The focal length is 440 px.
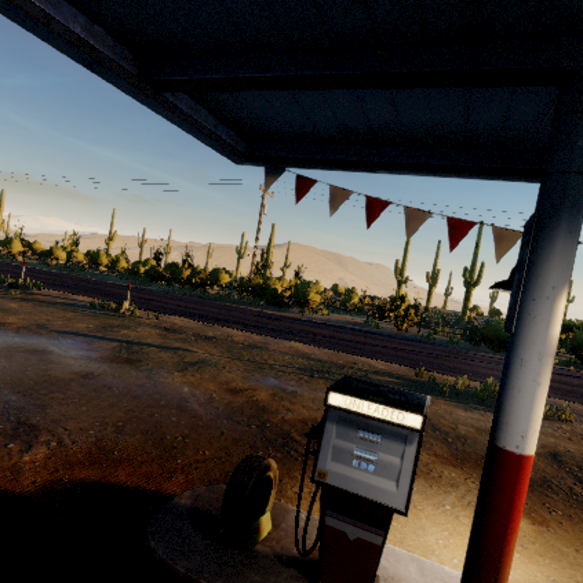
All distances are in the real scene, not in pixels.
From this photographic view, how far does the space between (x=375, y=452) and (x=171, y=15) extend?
3574 millimetres

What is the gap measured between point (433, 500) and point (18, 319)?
11.5 meters

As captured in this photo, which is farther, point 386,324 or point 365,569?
point 386,324

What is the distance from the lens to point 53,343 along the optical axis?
9.78 meters

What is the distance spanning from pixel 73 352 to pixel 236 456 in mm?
5530

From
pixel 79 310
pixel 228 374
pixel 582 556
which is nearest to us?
pixel 582 556

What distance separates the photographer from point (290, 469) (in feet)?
18.7

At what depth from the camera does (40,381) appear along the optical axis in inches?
282

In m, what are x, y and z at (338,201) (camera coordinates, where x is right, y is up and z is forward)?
(0.58, 1.16, 5.84)

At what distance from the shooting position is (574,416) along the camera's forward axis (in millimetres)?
10176

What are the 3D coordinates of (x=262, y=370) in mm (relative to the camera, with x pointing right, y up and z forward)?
(-741, -1886, 10508)

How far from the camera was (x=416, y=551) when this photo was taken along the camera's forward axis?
4463mm

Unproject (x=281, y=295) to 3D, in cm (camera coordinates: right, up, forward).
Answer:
(-77, -29, 2862)

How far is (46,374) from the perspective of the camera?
7580 millimetres

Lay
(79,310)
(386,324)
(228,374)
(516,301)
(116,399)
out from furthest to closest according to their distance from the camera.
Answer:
(386,324), (79,310), (228,374), (116,399), (516,301)

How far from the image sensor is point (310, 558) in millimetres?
3681

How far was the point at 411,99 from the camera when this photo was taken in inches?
169

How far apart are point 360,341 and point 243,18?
609 inches

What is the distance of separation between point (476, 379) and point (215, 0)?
1251 cm

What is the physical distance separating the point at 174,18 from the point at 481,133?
3.30m

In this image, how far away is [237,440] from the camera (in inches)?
248

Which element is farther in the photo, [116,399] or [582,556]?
[116,399]
